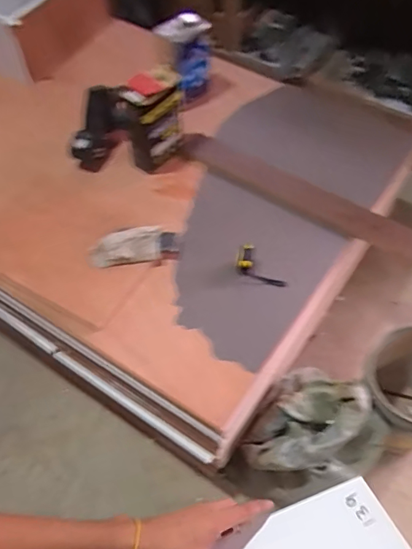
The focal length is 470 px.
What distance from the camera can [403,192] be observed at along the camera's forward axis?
220.6 cm

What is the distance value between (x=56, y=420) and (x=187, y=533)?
110.6cm

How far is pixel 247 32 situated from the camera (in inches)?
86.29

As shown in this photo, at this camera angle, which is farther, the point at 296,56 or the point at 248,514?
the point at 296,56

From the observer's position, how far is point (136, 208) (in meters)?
1.404

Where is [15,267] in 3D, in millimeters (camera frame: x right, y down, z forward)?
(-507, -15, 1283)

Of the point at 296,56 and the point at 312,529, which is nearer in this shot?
the point at 312,529

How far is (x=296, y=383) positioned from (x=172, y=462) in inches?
16.92

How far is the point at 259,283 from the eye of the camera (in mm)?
1258

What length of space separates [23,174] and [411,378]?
1.363 m

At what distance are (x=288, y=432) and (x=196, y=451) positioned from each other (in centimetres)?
26.2

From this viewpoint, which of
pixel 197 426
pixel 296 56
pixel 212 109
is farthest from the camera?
pixel 296 56

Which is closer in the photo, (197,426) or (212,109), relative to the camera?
(197,426)

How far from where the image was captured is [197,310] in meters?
1.233

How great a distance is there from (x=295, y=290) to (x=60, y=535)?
891 mm

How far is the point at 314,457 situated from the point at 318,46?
1.927m

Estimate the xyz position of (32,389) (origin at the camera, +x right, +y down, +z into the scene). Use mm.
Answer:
(-561, 375, 1514)

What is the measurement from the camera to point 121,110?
4.875 ft

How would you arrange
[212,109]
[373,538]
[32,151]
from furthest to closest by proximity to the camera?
[212,109], [32,151], [373,538]

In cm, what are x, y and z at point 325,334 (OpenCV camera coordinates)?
(42.6, 21.6, 167.7)

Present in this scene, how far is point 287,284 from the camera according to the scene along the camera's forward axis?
1247 millimetres

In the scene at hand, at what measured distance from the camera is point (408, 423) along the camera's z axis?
1.233 metres

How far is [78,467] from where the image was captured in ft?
4.524
